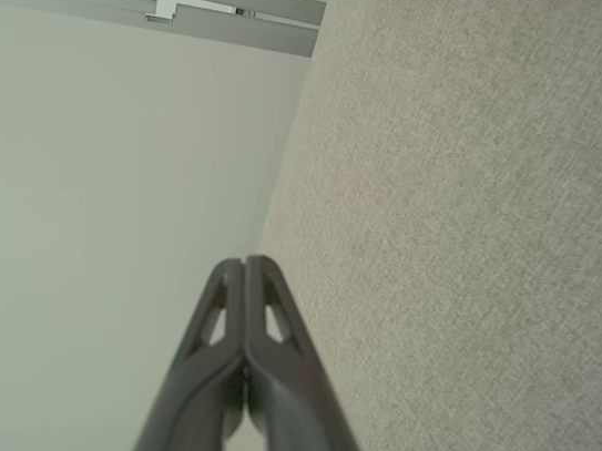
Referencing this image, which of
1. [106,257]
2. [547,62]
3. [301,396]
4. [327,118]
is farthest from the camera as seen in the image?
[106,257]

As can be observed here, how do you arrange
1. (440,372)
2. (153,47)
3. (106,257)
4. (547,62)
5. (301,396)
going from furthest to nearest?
1. (106,257)
2. (153,47)
3. (440,372)
4. (547,62)
5. (301,396)

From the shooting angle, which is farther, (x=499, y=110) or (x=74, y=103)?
(x=74, y=103)

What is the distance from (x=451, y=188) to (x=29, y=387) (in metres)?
1.039

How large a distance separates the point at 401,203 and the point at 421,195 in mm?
15

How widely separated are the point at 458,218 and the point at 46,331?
91.3 cm

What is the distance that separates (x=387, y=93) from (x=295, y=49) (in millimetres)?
503

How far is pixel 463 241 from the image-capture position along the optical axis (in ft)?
0.749

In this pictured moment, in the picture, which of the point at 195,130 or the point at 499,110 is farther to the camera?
the point at 195,130

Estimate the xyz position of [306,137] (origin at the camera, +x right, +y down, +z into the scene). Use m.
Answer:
(0.003, -0.067, 0.426)

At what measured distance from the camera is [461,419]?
22.1 cm

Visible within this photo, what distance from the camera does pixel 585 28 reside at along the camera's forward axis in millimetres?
184

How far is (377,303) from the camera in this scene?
0.284 metres

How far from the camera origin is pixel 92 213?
838 mm

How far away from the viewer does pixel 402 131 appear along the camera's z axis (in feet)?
0.913

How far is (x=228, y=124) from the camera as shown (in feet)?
2.636

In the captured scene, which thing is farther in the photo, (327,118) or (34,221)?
(34,221)

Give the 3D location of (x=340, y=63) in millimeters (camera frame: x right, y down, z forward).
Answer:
(25, -107, 369)

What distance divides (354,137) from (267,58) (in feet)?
1.559

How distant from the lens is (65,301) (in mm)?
922

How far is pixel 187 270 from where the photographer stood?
93.4 cm

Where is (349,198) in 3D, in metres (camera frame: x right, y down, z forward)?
(0.028, -0.016, 0.328)

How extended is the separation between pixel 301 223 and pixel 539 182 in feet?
0.753
